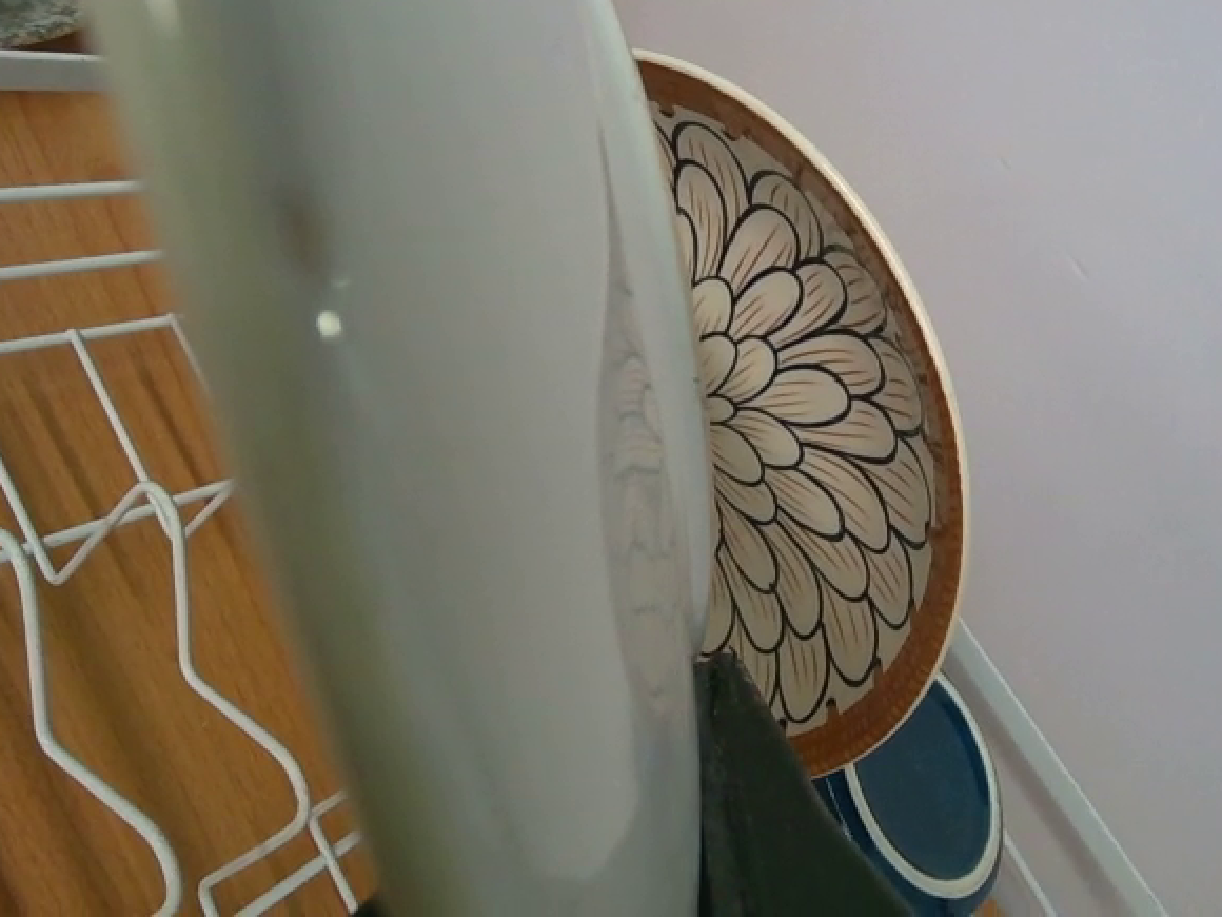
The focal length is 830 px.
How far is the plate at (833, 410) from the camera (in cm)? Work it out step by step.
True span ≈ 14.9 cm
Edge pixels: (785, 122), (855, 757)
Span in the image = √((855 − 785)² + (757 − 122)²) = 639 px
Distance from the camera = focal length × true span / span in the image = 830 × 14.9 / 639 = 19.4 cm
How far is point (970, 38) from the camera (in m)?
0.304
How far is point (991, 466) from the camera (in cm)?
34.1
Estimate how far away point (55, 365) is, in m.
0.262
